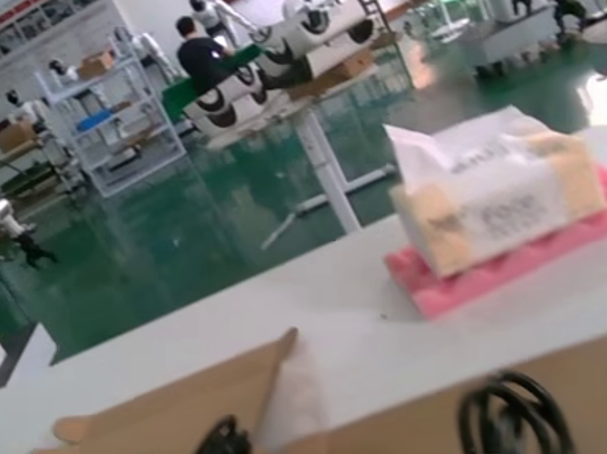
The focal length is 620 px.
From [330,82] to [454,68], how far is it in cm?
255.2

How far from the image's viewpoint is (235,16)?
21.769ft

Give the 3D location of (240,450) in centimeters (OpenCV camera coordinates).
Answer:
(-4.4, 15.4, 42.6)

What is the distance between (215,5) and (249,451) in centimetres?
675.0

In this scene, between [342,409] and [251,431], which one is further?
[342,409]

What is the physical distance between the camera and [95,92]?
6.313 metres

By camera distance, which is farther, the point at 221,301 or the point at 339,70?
the point at 339,70

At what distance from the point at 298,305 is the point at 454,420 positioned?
0.297 m

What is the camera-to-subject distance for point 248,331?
0.714 m

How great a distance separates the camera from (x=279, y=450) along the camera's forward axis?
0.503 metres

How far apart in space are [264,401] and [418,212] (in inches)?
8.34

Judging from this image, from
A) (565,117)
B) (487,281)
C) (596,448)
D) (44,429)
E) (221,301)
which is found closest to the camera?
(596,448)

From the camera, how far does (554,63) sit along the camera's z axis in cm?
317.8

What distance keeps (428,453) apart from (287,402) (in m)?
0.166

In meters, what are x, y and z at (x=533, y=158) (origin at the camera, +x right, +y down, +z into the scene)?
(0.197, -0.059, 0.554)

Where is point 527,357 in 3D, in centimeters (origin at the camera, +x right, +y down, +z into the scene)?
(16.6, 9.7, 48.1)

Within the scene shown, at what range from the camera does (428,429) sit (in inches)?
17.64

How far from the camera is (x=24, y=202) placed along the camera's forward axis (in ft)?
21.339

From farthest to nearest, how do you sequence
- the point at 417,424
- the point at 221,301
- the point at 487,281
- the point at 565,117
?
the point at 565,117
the point at 221,301
the point at 487,281
the point at 417,424

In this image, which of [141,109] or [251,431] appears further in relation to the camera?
[141,109]

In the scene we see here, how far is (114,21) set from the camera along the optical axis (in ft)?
21.815

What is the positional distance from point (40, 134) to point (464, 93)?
4.735 metres

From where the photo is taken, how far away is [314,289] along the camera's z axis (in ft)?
2.406
